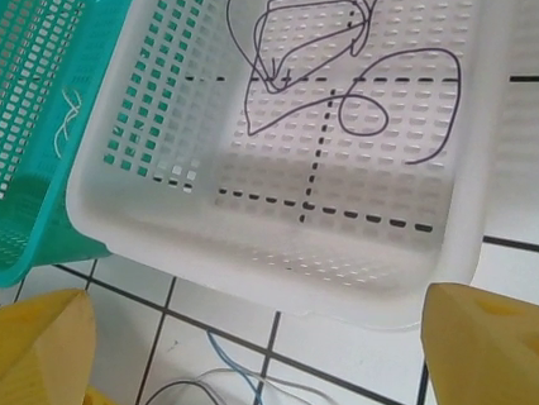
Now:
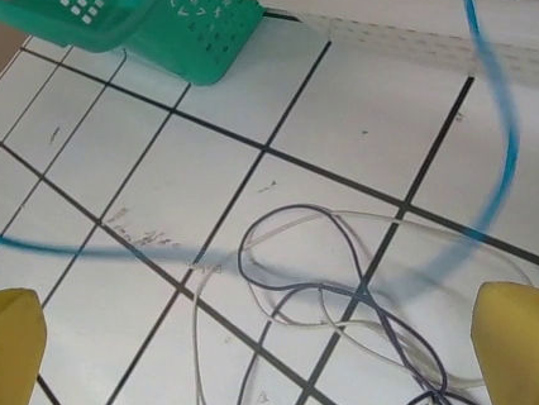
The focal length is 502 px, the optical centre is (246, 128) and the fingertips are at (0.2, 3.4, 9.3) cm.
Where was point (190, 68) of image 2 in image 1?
[92, 253]
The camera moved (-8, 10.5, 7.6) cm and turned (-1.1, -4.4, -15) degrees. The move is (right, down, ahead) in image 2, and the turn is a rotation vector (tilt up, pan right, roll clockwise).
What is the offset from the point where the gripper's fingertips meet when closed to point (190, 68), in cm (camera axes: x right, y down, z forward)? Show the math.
Match in image 1: (92, 253)
Lens distortion: small
Without the rotation = (92, 253) rotated by (1.1, 4.4, 15) degrees = (108, 202)
Parallax in y = 202 - 68 = 134 px
Pixels from centre = 202 - 128 = 74 px
Depth = (focal length · move down - pixels from centre · move ahead) / parallax = (502 · 10.5 - 74 · 7.6) / 134 = (5271 - 562.4) / 134 = 4708.6 / 134 = 35.1 cm
Right of the camera = (x - centre x) · depth / focal length = (190 - 246) · 35.1 / 502 = -3.9 cm
Down from the camera = (y - centre y) · depth / focal length = (68 - 128) · 35.1 / 502 = -4.2 cm
Offset = (right, down, depth) - fingertips = (-3.9, -4.2, 35.1) - (0.2, 3.4, 9.3) = (-4.1, -7.6, 25.8) cm
Between the fingers? no
